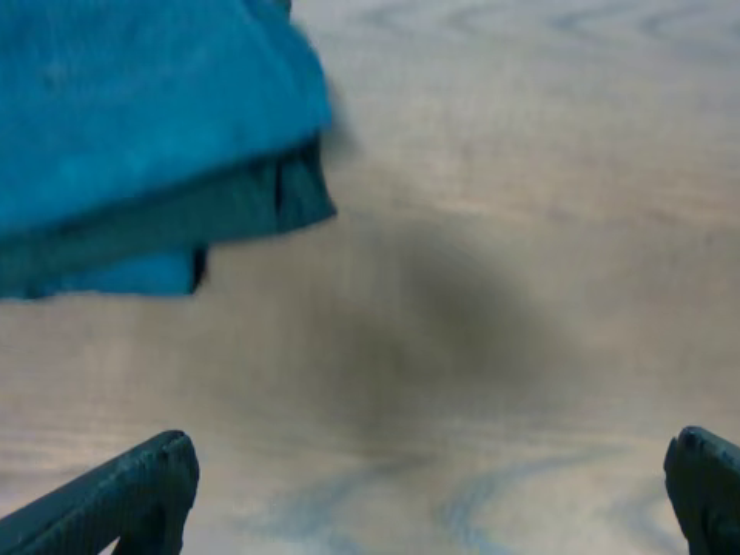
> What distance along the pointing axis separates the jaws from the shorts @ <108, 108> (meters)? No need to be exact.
about 0.26 meters
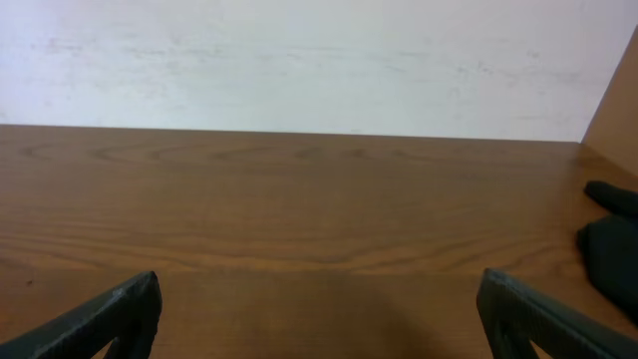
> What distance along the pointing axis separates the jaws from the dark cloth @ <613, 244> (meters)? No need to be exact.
about 0.21 meters
